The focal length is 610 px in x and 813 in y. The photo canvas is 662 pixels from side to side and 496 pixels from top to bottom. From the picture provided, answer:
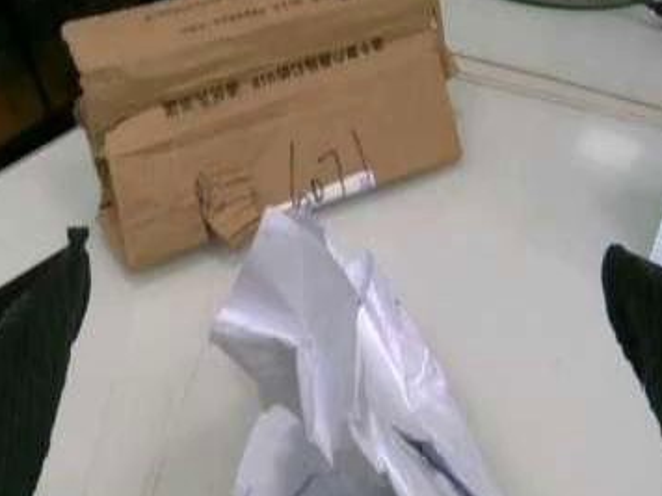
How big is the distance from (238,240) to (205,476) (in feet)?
0.364

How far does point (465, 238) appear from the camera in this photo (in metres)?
0.331

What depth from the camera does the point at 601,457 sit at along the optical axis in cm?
24.1

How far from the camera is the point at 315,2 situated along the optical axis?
34.8 centimetres

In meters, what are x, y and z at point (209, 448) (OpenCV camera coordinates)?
(-0.049, 0.060, 0.238)

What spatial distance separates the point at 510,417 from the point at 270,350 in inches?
5.32

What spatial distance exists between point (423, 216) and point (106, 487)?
0.656ft

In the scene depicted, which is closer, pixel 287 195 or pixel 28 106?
pixel 287 195

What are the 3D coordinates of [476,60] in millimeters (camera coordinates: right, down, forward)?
(114, -110, 479)

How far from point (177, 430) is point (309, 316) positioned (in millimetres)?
115

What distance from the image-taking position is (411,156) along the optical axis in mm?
361

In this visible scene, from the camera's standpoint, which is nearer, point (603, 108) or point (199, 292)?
point (199, 292)

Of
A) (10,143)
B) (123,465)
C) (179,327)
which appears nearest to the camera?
(123,465)

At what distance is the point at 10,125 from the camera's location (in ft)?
6.777

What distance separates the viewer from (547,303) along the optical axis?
29.8 cm

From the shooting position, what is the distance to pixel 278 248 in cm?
15.1

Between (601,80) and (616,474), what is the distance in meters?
0.284

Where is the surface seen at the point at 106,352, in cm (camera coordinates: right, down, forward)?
(-10.3, 3.6, 27.1)

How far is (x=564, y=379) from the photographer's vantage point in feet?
0.876

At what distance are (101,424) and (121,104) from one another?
4.99 inches

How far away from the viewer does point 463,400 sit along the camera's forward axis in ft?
0.848

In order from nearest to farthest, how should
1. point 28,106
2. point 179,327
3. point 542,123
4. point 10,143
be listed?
point 179,327, point 542,123, point 10,143, point 28,106

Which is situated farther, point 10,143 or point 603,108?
point 10,143
